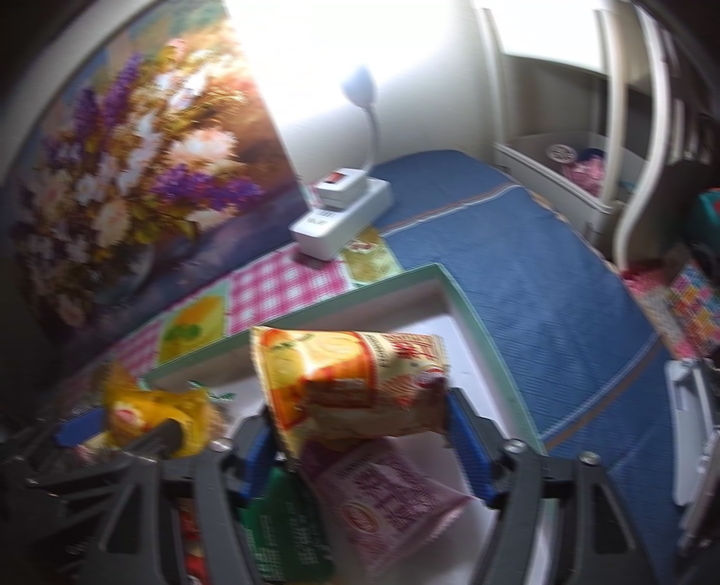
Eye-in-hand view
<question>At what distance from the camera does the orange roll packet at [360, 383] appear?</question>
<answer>approximately 9.7 cm</answer>
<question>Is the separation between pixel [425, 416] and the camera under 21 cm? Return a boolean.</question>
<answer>true</answer>
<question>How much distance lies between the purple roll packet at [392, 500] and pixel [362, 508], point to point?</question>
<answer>approximately 1.3 cm</answer>
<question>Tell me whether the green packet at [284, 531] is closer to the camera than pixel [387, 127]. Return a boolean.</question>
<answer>true</answer>
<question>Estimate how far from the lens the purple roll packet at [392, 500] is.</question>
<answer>approximately 10.1 cm</answer>
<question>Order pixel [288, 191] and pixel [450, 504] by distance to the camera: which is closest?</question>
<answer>pixel [450, 504]</answer>
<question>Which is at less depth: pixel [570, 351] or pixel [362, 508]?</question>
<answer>pixel [362, 508]</answer>
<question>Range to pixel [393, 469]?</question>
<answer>approximately 11.0 cm</answer>
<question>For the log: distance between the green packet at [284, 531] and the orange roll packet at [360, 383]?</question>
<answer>approximately 9.7 cm</answer>
